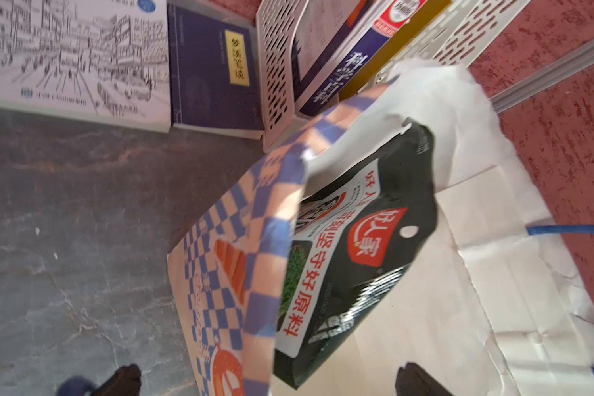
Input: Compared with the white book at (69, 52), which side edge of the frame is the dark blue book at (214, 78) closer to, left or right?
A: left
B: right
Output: B: right
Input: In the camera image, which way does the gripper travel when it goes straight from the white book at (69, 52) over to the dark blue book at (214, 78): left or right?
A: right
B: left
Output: A: right
